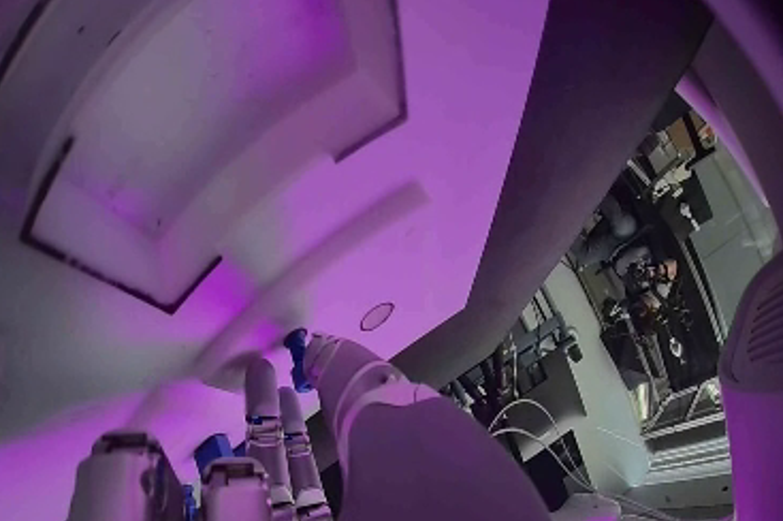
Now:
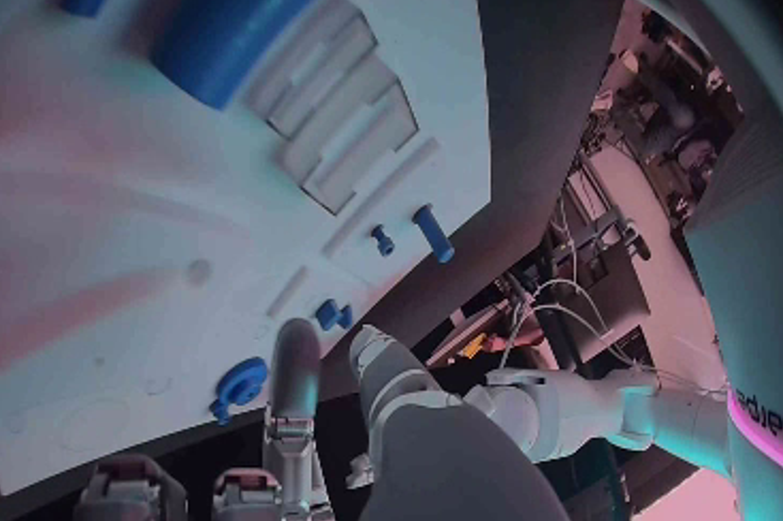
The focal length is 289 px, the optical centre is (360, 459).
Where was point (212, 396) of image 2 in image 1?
out of view
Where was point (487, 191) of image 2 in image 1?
[466, 294]
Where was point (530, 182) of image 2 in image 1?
[509, 288]
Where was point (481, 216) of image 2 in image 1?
[448, 324]
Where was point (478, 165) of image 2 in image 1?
[468, 254]
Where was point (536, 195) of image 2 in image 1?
[508, 304]
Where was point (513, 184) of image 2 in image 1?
[492, 289]
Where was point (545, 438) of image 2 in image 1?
out of view
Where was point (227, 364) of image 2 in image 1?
[63, 514]
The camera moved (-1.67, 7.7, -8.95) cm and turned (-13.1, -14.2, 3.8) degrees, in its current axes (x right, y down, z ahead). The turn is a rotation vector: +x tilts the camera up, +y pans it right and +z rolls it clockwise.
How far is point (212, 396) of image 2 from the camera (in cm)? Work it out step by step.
Match in image 1: out of view, so can't triangulate
Depth by eye: about 27.6 cm
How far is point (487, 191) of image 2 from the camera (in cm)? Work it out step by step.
Match in image 1: (466, 294)
Lens distortion: too large to triangulate
Depth by eye: about 24.3 cm
